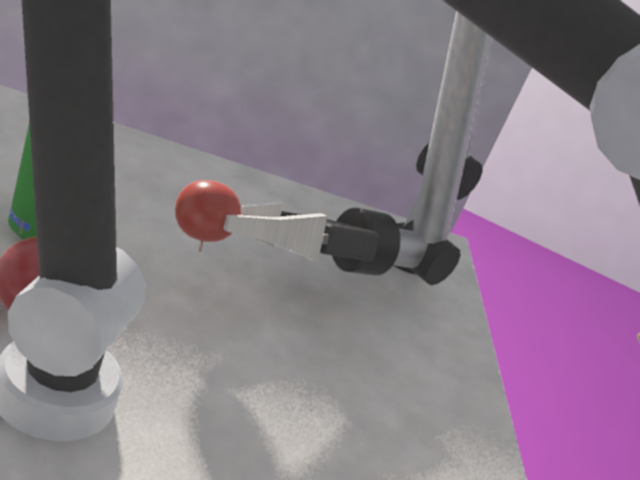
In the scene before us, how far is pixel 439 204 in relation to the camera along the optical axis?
38.43 inches

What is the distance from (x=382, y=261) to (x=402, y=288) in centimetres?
12.5

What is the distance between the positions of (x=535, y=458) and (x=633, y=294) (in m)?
1.247

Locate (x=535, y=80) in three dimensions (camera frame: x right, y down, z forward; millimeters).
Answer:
(750, -555, 3197)

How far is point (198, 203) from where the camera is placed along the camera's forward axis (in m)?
0.811

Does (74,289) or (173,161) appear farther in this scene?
(173,161)

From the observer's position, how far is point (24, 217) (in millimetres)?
866

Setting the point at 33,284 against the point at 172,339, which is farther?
the point at 172,339

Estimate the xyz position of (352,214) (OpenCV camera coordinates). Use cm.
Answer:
(3.4, -2.6, 95.0)

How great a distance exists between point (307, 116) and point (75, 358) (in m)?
0.688

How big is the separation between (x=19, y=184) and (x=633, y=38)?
59.0 centimetres

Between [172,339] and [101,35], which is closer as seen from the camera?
[101,35]

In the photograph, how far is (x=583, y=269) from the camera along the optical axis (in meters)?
3.366

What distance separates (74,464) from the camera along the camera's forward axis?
0.672 m

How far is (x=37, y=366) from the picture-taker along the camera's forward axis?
2.154 feet

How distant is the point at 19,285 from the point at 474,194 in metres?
2.805

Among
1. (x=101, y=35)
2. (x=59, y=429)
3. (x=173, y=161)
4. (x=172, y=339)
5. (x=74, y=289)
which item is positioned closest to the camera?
(x=101, y=35)

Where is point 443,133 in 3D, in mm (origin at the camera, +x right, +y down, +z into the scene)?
(127, -110, 946)

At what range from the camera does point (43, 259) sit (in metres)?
0.636

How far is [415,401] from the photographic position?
2.897 ft

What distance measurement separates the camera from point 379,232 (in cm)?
93.2

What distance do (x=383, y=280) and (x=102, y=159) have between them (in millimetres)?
510

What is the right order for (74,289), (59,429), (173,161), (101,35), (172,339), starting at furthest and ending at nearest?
1. (173,161)
2. (172,339)
3. (59,429)
4. (74,289)
5. (101,35)
